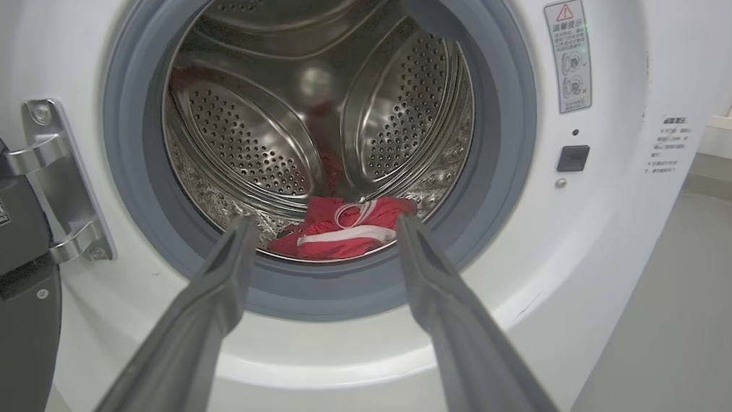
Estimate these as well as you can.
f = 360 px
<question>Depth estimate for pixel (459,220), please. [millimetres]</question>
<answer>345</answer>
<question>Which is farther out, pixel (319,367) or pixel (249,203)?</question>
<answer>pixel (249,203)</answer>
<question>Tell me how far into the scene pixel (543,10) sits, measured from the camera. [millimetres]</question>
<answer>247</answer>
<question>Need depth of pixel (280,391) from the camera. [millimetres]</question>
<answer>378</answer>
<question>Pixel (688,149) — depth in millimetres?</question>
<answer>293</answer>
